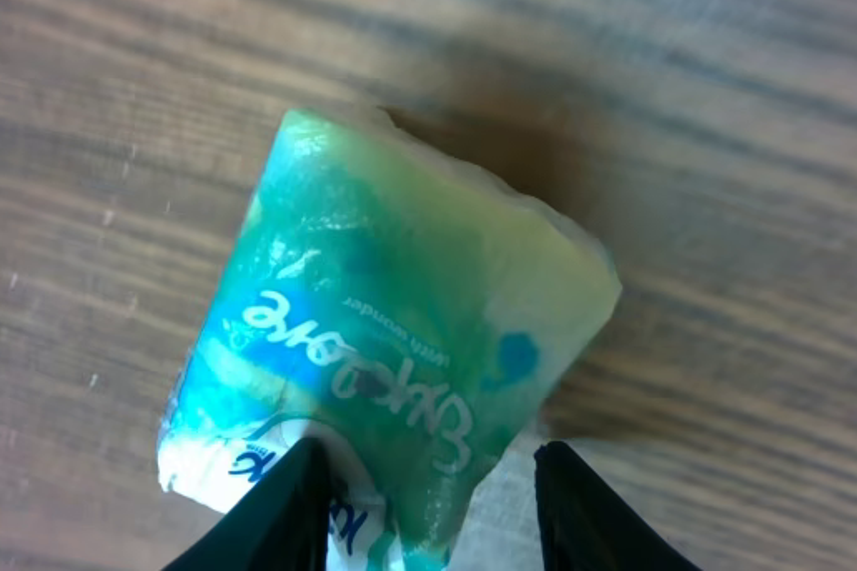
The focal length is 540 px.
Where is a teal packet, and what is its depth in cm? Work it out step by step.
Pixel: (415, 298)
Edges: (223, 277), (523, 422)
Span in pixels = √((523 − 223)² + (422 − 277)²) = 333 px
True span ≈ 5.1 cm
Depth = focal length × true span ÷ span in pixels = 540 × 5.1 ÷ 333 = 8.3 cm
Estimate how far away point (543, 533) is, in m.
0.09
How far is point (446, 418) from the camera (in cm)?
8.1
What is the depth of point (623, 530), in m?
0.06
